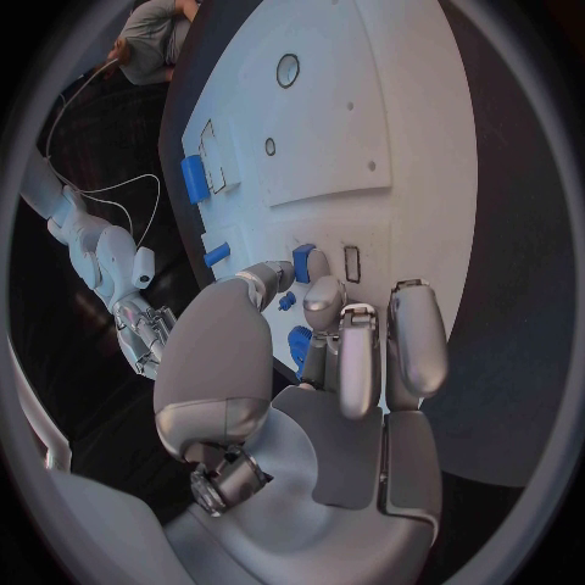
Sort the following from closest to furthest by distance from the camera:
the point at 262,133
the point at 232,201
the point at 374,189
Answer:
the point at 374,189, the point at 262,133, the point at 232,201

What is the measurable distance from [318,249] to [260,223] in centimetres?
8.2

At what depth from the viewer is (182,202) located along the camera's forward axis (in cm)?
36.1

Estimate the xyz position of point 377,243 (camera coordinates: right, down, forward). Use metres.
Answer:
(0.056, -0.027, 0.103)

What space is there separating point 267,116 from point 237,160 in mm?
67

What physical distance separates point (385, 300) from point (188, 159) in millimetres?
285

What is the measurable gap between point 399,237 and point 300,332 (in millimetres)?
156

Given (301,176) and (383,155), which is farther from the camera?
(301,176)

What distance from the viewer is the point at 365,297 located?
0.127 metres

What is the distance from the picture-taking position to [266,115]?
108 mm

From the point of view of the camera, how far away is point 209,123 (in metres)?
0.133

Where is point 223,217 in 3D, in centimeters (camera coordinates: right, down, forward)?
(-11.1, -9.2, 22.9)

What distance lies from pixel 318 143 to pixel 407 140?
0.058 meters

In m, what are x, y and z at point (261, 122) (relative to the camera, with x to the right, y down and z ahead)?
(-0.030, -0.119, 0.114)

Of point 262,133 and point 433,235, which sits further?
point 262,133

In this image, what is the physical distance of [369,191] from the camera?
0.312 ft

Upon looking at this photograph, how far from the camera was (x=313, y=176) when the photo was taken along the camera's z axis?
10.9 centimetres

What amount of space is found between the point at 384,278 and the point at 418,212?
4.4cm

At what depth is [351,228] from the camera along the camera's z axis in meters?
0.111

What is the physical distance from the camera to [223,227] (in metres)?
0.239

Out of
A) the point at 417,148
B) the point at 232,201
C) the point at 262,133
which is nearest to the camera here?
the point at 417,148

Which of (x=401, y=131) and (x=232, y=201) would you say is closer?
(x=401, y=131)

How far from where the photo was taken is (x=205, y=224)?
288 mm
